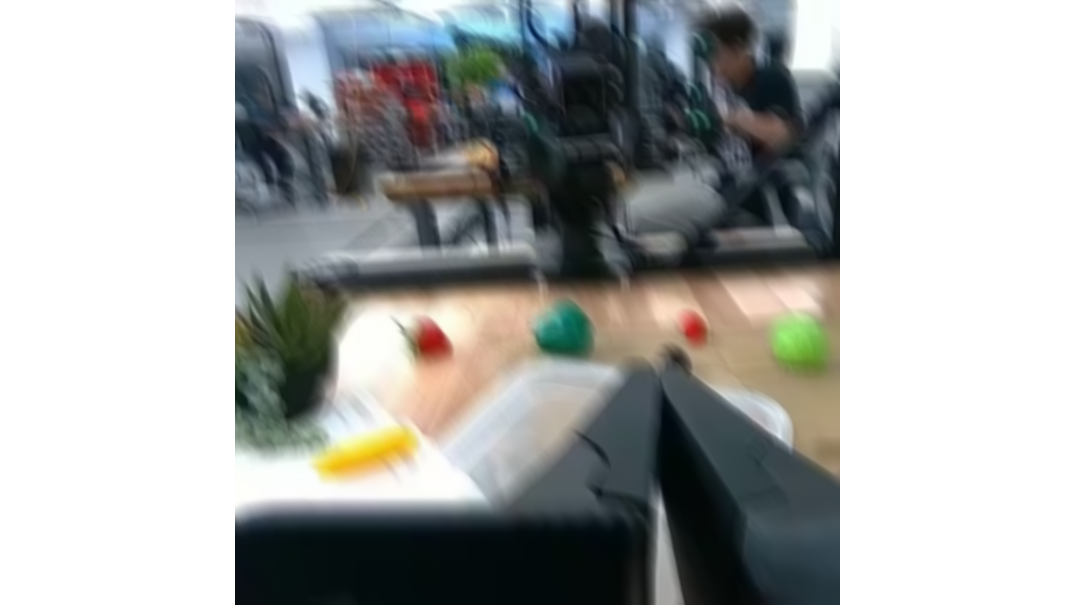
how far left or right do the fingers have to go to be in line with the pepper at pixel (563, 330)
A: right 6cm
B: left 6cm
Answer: B
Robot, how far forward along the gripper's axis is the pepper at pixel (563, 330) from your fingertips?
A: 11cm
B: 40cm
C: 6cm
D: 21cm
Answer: B
